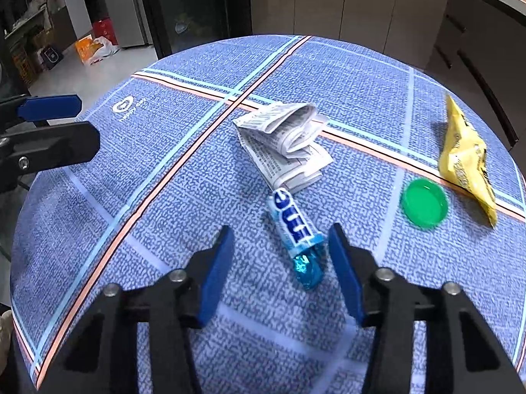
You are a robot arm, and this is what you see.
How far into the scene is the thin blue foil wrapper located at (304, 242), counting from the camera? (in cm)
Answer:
11.9 centimeters
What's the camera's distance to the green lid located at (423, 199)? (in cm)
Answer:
15.0 centimeters
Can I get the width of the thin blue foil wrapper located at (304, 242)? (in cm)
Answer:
2.0 centimeters
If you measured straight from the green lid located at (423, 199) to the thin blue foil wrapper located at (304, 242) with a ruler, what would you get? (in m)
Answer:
0.098 meters
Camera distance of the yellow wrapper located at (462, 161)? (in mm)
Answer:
149 millimeters
